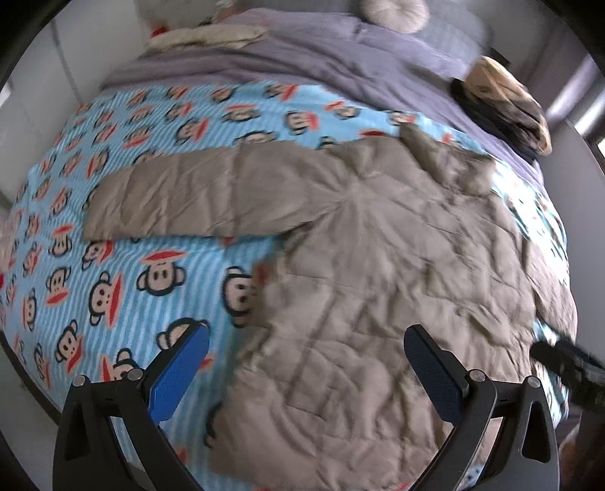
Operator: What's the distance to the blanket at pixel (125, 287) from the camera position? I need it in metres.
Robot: 0.243 metres.
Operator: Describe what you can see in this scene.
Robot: A long-sleeved garment lies on a bed, on top of a patterned blanket with cartoon monkey faces. Rumpled bedding, a round cushion and a bundle of cloth are further back. Dark gripper fingers reach in from the bottom of the view.
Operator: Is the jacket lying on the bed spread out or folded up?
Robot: The jacket is spread out, with one sleeve stretched to the left.
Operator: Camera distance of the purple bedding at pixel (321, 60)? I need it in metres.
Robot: The purple bedding at pixel (321, 60) sits about 0.499 metres away.
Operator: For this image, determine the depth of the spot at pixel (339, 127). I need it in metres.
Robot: Estimated at 0.402 metres.
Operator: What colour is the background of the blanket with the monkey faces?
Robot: The blanket's background is light blue.
